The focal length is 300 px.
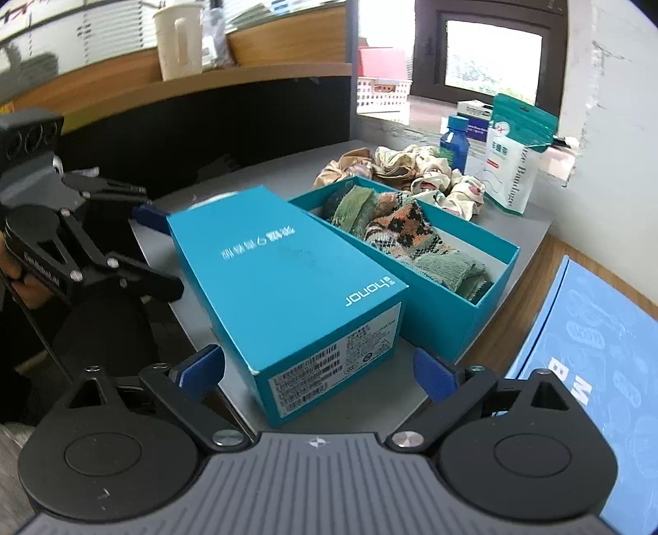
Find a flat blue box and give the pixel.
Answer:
(596,350)

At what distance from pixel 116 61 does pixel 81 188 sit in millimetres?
770

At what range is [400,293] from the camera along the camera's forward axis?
0.474 feet

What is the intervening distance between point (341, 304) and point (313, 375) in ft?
0.115

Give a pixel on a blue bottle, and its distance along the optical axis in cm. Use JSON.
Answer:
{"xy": [455, 142], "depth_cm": 35.5}

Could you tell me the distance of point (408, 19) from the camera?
3.611 ft

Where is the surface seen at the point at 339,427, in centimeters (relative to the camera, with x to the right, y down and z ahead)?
(1.1, 7.8, 14.3)

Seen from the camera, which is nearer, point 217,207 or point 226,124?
point 217,207

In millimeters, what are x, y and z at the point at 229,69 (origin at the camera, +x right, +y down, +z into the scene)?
(-123, -283, 342)

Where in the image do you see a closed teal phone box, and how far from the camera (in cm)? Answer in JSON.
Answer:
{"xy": [284, 280], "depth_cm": 15.1}

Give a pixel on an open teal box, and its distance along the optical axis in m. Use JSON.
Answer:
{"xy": [444, 305], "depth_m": 0.149}

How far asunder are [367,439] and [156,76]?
3.365 ft

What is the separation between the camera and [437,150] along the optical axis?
399 millimetres

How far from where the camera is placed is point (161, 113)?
375 millimetres

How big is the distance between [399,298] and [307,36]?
2.053 feet

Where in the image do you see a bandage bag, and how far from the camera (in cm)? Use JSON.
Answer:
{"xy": [514, 165], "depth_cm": 29.6}

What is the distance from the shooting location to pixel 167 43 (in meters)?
0.331

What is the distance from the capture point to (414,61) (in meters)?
1.180

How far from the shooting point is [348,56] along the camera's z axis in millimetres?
463

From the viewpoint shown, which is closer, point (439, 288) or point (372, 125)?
point (439, 288)

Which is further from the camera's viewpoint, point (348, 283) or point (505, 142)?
point (505, 142)

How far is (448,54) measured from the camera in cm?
105.9
